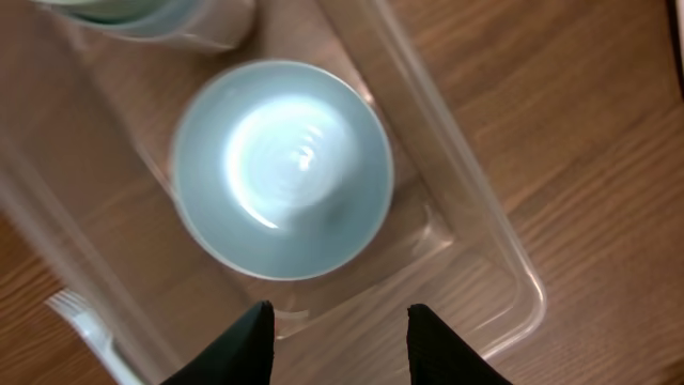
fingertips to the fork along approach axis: 5.2 in
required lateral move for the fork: left
